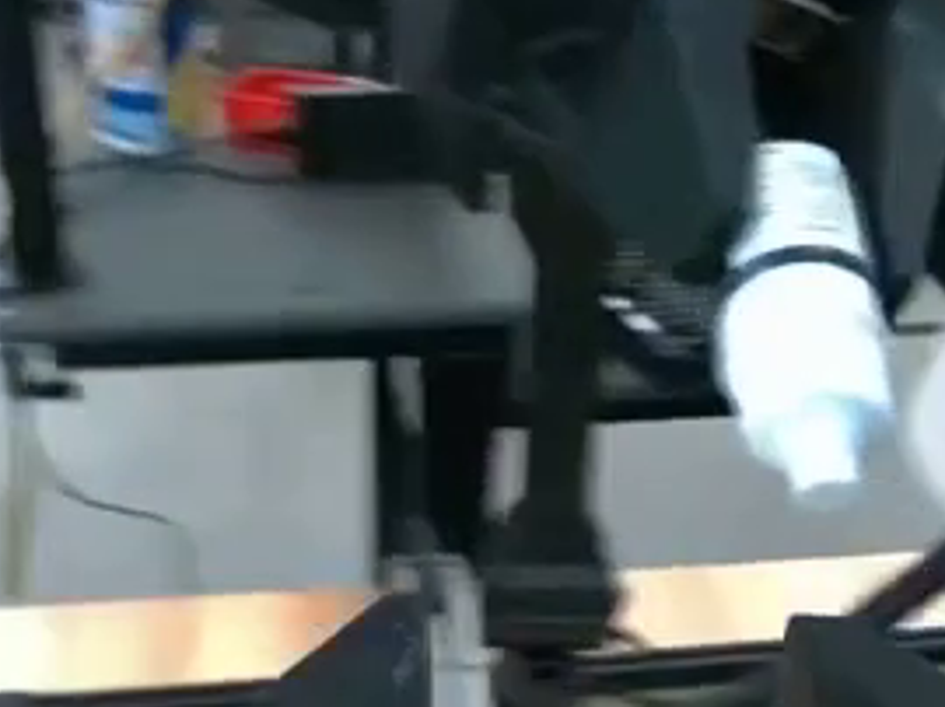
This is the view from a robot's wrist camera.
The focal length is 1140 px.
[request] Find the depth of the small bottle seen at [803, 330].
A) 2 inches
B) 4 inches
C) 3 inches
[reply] B
